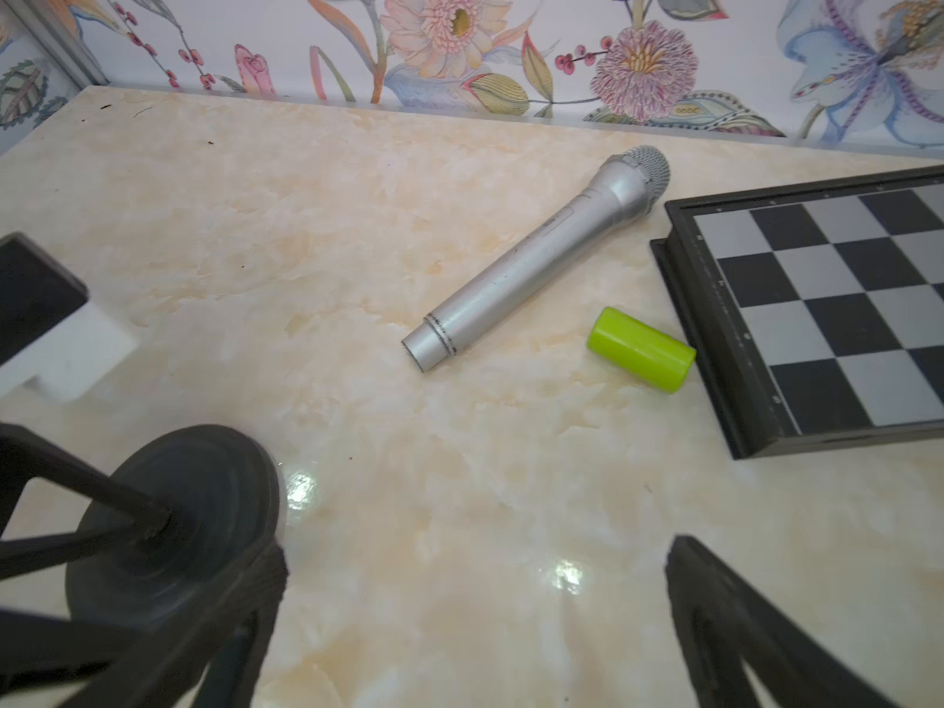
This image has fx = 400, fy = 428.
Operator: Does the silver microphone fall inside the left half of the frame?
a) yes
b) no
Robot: b) no
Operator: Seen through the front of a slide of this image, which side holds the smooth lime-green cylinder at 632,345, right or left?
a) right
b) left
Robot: a) right
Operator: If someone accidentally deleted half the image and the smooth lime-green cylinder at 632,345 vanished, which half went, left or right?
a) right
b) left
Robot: a) right
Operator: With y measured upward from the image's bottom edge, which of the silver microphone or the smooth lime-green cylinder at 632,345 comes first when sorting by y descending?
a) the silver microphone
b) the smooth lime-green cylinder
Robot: a) the silver microphone
